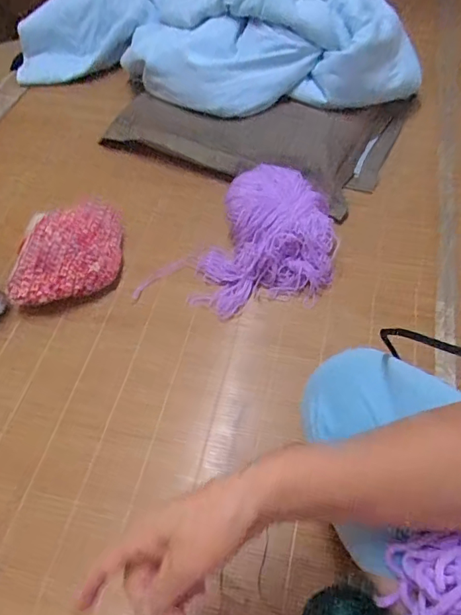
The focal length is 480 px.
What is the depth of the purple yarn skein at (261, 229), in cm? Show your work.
Opposite edges: (236, 176), (236, 314)
Real size ~ 19.8 cm
Apparent size = 314 - 176 = 138 px
Distance from the camera = focal length * real size / apparent size = 480 * 19.8 / 138 = 68.9 cm
